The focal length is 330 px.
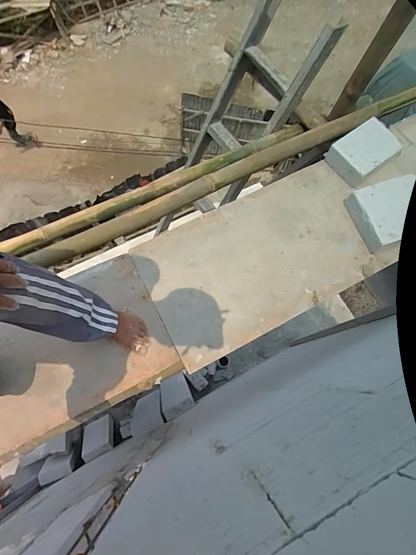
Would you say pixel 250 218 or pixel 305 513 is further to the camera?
pixel 250 218

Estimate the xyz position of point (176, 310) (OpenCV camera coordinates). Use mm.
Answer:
(-94, 97, 970)

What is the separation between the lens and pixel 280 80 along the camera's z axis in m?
1.189

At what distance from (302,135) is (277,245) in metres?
0.437

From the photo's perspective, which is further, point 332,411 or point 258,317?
point 258,317

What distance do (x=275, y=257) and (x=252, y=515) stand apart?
0.773 metres

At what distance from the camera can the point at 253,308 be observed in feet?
3.220

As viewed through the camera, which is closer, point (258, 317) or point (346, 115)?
point (258, 317)

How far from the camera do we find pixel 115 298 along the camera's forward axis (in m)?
0.987

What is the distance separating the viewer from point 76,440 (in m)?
2.487

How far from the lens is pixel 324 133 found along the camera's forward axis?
1178 millimetres

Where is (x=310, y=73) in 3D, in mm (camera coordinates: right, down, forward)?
(346, -692, 1105)

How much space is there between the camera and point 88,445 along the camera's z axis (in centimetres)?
238.8

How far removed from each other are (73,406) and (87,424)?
1.925 m

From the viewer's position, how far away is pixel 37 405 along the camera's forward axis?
888 mm

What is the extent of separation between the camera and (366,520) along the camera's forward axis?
25.5cm

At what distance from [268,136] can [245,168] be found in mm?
301

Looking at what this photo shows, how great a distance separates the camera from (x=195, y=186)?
109.8cm

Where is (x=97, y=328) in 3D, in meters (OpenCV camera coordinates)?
(-0.297, 0.136, 0.873)

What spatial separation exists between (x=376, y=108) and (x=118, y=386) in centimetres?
129.7

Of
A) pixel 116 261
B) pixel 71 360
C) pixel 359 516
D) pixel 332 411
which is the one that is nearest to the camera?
pixel 359 516

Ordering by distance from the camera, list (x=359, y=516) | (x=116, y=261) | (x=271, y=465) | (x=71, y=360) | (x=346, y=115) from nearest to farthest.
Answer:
(x=359, y=516) → (x=271, y=465) → (x=71, y=360) → (x=116, y=261) → (x=346, y=115)

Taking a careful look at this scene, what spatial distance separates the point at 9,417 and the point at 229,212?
86.5cm
